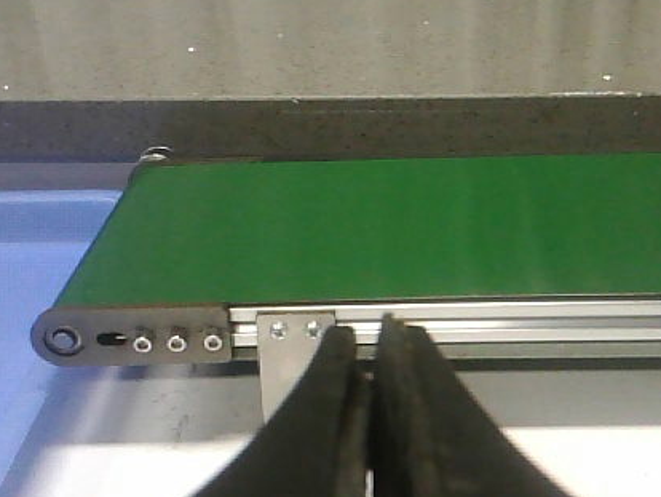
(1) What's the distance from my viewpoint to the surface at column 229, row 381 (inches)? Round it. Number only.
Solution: 16
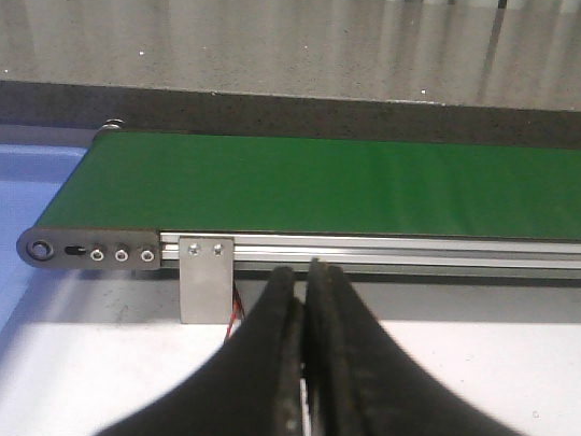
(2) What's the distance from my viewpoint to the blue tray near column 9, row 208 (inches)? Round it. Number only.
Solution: 18
